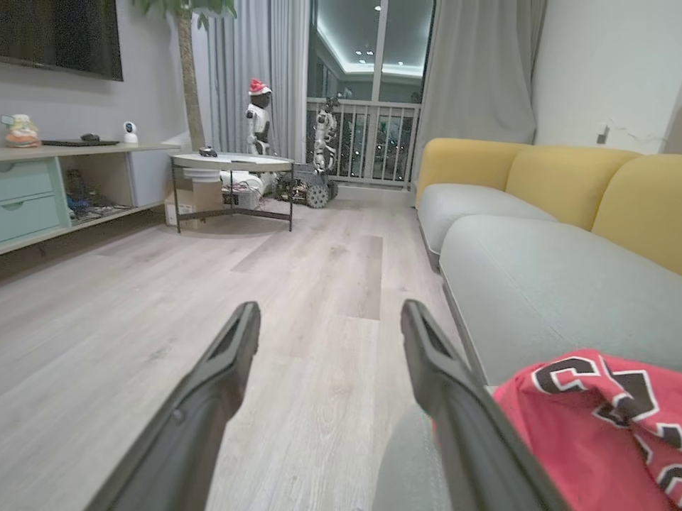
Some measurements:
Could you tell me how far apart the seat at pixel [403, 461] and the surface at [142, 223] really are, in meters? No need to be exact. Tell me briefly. Approximately 2.5 m.
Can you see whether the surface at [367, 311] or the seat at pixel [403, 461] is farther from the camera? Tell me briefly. My answer is the surface at [367, 311].
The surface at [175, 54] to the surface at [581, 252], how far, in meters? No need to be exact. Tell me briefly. roughly 3.3 m
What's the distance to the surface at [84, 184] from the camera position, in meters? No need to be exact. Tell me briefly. Its depth is about 2.1 m.
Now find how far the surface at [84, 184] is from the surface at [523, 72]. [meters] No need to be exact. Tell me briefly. It comes to 3.6 m.
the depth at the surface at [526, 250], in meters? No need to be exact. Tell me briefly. I'd estimate 1.1 m.
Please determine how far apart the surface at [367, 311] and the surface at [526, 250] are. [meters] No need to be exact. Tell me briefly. I'd say 0.6 m.
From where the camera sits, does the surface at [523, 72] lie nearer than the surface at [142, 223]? no
